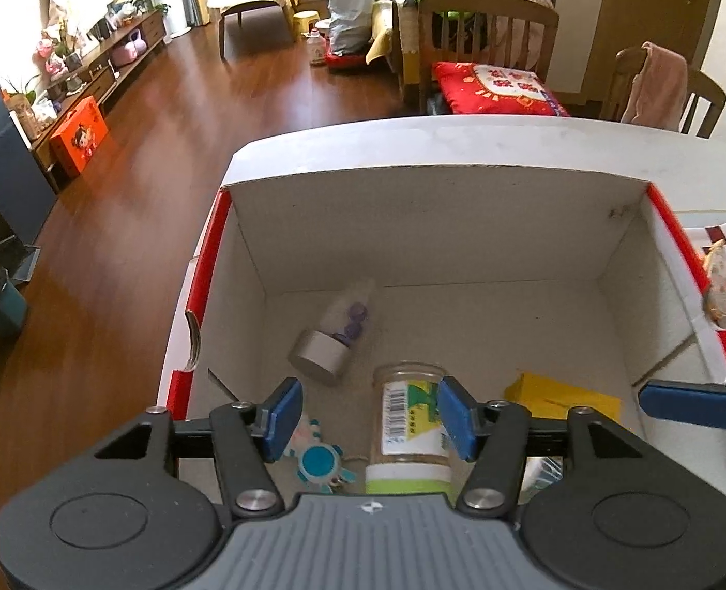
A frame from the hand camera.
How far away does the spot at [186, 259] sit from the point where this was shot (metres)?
It's roughly 1.281 m from the lens.

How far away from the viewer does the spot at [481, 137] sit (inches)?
About 15.5 in from the camera.

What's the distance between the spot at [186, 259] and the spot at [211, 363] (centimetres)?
I get 125.5 cm.

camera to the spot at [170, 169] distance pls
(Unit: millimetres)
About 1614 mm from the camera.

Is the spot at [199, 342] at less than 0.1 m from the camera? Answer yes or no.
No

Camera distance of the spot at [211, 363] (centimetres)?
Approximately 16.8 cm.

